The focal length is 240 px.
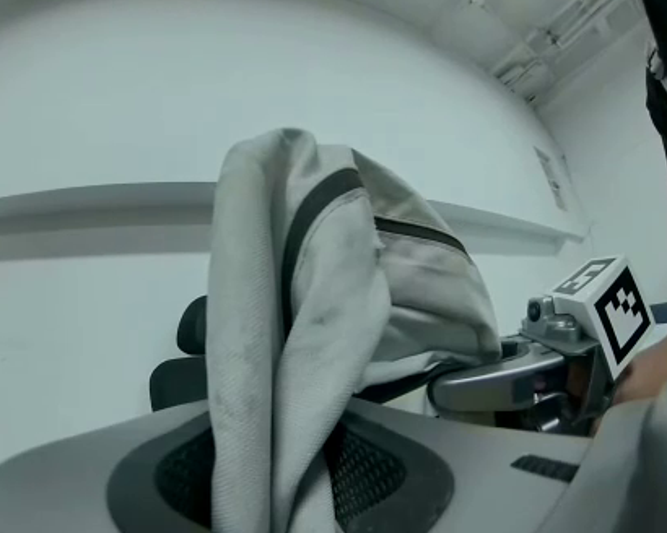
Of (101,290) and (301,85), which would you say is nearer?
(101,290)

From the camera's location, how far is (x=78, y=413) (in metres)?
0.380

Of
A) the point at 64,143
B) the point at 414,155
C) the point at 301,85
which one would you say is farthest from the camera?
the point at 414,155

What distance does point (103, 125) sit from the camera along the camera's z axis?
445mm

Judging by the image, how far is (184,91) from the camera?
579 millimetres

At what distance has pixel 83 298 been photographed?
0.463 m

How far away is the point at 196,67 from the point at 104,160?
46.6 cm

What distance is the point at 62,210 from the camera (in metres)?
0.446

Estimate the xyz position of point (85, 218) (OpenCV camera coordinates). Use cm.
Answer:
(-74.0, -16.3, 50.2)

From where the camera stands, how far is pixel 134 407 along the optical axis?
0.466 m

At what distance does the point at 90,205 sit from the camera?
0.479m

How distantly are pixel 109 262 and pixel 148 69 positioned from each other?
672 mm

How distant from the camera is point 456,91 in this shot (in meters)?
1.300

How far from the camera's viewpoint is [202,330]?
0.564 m

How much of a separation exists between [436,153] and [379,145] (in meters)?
0.304

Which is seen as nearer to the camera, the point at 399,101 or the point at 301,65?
the point at 301,65

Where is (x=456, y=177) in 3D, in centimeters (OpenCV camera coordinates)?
(52.4, -36.6, 100.3)

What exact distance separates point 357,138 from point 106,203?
81.9 centimetres

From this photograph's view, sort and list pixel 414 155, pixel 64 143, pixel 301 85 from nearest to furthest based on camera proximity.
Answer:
pixel 64 143, pixel 301 85, pixel 414 155

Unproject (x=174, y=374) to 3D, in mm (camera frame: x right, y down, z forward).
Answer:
(-399, 286, 512)

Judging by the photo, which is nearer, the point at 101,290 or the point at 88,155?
the point at 88,155

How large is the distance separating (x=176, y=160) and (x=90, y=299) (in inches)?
18.71

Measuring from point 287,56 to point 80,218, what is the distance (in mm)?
954
